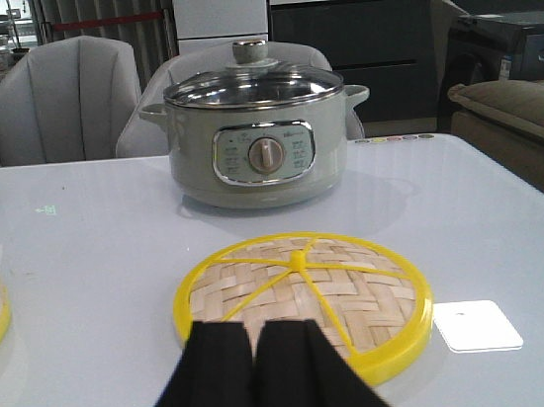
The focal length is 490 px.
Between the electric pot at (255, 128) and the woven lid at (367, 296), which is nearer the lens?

the woven lid

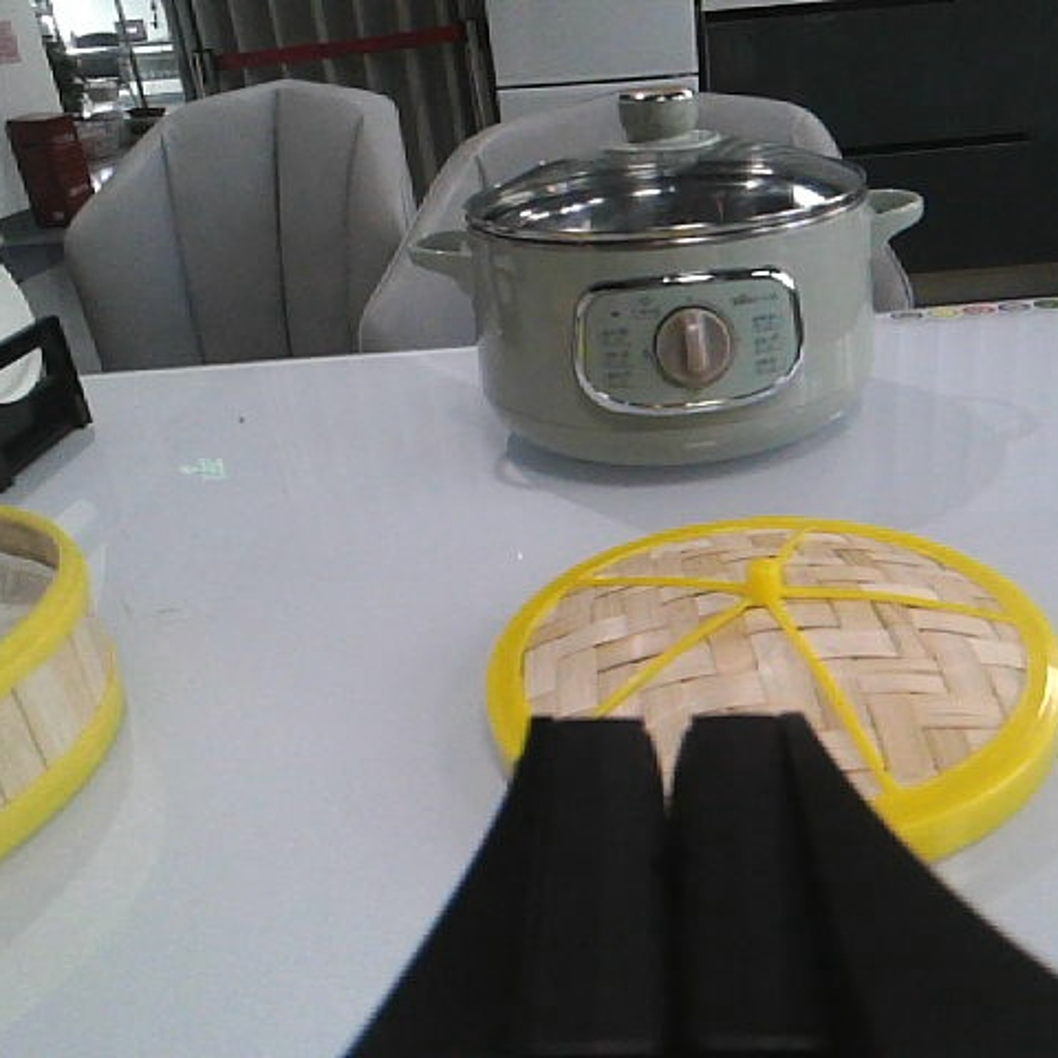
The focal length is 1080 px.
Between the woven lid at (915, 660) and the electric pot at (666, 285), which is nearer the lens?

the woven lid

